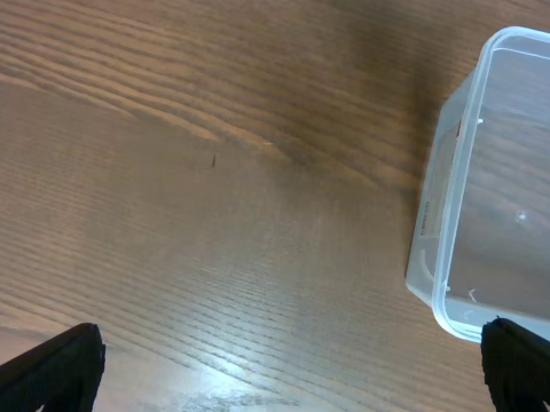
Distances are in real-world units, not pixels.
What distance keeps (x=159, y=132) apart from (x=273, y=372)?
0.216 metres

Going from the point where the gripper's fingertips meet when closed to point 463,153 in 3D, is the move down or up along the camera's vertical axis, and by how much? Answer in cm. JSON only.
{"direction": "up", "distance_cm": 6.1}

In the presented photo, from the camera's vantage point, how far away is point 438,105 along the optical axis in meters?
0.304

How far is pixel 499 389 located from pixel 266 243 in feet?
0.747

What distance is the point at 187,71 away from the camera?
0.319m

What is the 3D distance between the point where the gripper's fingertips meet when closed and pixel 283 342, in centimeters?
21.5

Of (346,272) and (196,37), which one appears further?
(196,37)

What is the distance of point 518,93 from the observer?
300 mm

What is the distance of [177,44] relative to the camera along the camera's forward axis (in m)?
0.322

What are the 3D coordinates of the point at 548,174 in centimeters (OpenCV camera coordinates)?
(23.0, -2.7, 29.4)

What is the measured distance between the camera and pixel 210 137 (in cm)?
31.3

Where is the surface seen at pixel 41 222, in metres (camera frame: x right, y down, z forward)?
(-0.188, 0.014, 0.316)

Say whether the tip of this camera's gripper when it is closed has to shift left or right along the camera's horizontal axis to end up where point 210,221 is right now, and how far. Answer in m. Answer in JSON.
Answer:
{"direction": "left", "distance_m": 0.059}

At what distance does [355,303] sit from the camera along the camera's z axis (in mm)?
295

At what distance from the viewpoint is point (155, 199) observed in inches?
12.27

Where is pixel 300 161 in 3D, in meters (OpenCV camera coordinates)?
(0.022, -0.036, 0.307)

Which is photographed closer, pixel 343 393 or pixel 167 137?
pixel 343 393

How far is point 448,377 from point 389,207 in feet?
0.473

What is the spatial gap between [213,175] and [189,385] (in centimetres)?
16.8

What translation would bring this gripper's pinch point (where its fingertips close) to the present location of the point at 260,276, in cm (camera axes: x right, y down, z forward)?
(-1.8, 2.3, 20.7)

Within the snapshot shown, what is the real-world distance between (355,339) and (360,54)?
237 mm

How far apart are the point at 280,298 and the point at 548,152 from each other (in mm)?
256

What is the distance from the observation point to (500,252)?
11.46 inches

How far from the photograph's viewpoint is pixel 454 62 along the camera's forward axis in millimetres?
306

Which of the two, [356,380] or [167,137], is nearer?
[356,380]
